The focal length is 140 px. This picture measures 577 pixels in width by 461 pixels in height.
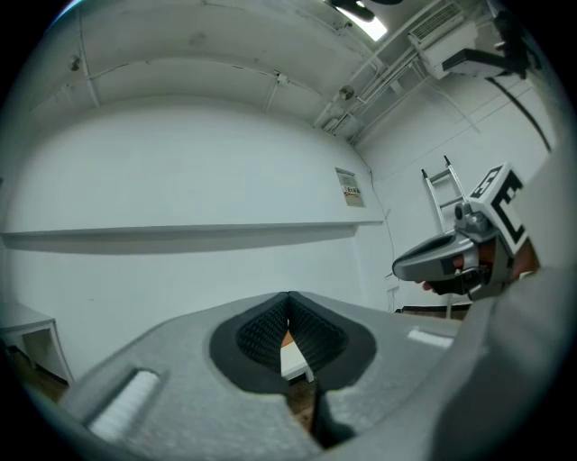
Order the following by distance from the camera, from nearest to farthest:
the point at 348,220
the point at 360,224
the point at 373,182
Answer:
the point at 348,220, the point at 360,224, the point at 373,182

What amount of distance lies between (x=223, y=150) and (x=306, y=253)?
1.190m

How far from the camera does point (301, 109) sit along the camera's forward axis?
1.590 m

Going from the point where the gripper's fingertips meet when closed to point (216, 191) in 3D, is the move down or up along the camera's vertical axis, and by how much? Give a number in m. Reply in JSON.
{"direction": "up", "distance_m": 0.322}

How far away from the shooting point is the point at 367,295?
4.870ft

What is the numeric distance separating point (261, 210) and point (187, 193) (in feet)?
1.770

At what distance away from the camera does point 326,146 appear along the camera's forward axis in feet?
5.867

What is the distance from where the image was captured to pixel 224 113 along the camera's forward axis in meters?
1.124

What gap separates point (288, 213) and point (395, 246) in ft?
5.911

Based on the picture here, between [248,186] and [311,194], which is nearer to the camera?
[248,186]

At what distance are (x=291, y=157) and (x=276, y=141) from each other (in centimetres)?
24.4

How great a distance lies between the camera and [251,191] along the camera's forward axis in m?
1.011

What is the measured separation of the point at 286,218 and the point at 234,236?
42.9 centimetres

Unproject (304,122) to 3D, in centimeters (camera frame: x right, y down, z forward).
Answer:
(22.6, -161.3, 174.8)

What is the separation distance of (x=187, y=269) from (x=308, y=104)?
2.397 m

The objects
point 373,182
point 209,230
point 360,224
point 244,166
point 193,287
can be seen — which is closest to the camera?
point 193,287

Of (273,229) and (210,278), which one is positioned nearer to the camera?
(210,278)

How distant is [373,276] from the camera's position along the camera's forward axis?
5.192 feet

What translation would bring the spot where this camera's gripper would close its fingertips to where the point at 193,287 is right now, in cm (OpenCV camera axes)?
(-66.5, 35.0, 66.6)

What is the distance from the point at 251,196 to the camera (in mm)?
996

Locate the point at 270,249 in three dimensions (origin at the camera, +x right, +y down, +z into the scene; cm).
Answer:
(-15.4, 17.5, 112.0)

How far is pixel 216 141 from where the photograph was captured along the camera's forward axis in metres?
0.992

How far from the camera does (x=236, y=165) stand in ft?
3.337

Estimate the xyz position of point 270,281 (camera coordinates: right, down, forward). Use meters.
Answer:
(-0.154, 0.420, 1.039)

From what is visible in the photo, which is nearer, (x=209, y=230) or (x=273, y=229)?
(x=209, y=230)

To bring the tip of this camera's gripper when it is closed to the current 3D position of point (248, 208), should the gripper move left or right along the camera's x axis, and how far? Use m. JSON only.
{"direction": "left", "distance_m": 0.306}

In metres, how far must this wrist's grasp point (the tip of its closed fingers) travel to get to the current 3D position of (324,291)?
1.303
